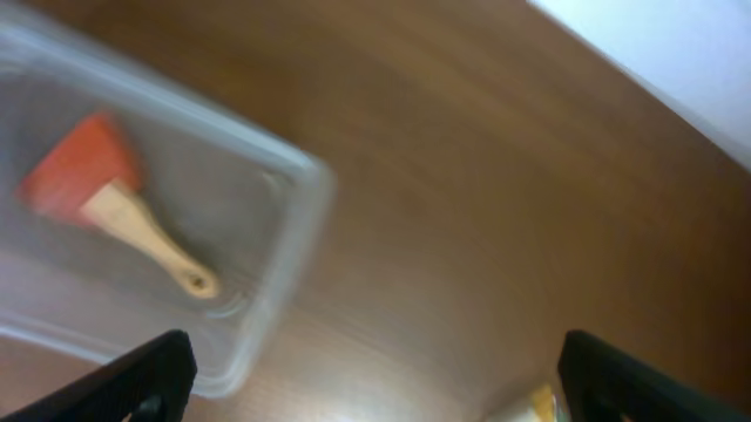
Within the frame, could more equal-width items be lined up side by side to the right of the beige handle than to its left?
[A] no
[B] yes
B
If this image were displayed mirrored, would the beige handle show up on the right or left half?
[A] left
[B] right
B
